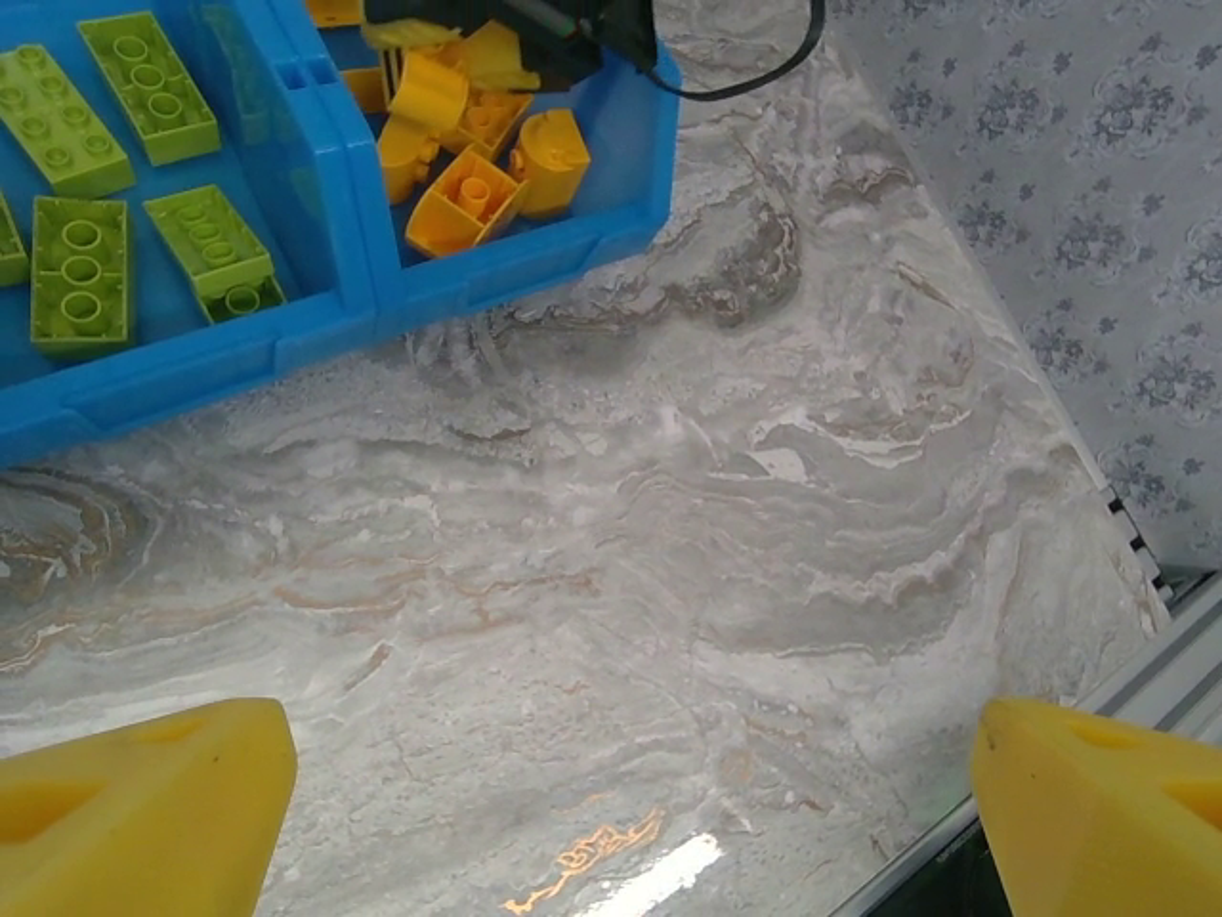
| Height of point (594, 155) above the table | 46mm |
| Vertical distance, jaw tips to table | 247mm |
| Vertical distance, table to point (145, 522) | 0mm |
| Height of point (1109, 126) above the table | 81mm |
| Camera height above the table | 339mm |
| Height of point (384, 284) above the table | 63mm |
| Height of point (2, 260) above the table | 24mm |
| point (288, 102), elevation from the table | 111mm |
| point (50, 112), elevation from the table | 22mm |
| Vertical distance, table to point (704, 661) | 0mm |
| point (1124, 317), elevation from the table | 26mm |
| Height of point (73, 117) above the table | 22mm |
